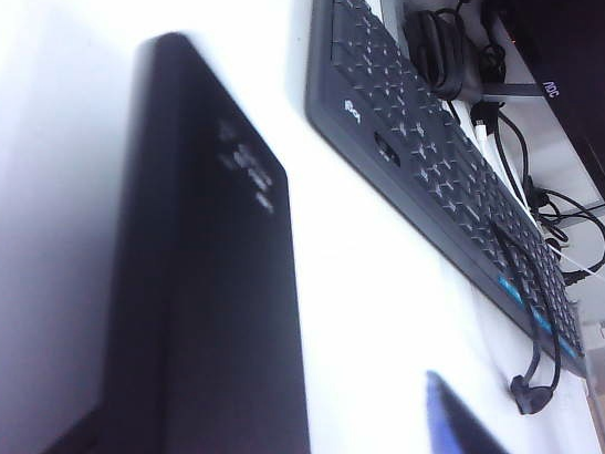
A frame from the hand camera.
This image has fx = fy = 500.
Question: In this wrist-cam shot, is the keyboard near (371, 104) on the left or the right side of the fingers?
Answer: right

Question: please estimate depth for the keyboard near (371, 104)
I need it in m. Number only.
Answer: 0.279

